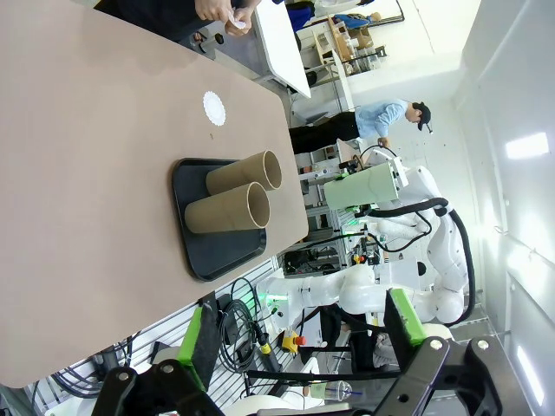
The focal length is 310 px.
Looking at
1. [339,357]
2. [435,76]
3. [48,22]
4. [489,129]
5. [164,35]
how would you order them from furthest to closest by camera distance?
1. [339,357]
2. [435,76]
3. [489,129]
4. [164,35]
5. [48,22]

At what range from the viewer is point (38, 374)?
0.276 metres

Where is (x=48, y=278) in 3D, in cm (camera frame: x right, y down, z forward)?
(-31.0, 9.2, 33.2)

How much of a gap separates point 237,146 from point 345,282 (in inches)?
22.32

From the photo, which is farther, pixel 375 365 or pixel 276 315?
pixel 375 365

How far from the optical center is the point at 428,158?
4.758m

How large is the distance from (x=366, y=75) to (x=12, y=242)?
4.196 metres

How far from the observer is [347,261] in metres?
2.521

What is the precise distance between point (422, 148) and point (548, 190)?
2809 mm

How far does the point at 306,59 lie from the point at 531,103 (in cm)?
296.5

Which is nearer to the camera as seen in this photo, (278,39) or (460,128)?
(278,39)

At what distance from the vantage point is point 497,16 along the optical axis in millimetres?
2072

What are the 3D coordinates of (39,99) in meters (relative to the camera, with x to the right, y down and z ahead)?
(-0.352, -0.163, 0.340)

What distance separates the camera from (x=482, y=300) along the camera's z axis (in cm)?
452.4

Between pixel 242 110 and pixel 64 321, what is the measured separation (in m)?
0.764

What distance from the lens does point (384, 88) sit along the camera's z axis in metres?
3.783

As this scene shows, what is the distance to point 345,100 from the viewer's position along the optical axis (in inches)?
139.35

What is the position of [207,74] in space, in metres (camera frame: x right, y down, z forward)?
(-0.194, -0.366, 0.772)

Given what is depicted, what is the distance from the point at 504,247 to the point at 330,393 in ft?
11.927

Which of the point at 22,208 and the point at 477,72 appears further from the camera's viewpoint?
the point at 477,72

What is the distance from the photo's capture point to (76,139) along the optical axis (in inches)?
15.90

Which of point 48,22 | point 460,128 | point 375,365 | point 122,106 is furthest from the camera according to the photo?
point 460,128

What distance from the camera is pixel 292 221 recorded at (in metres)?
1.135
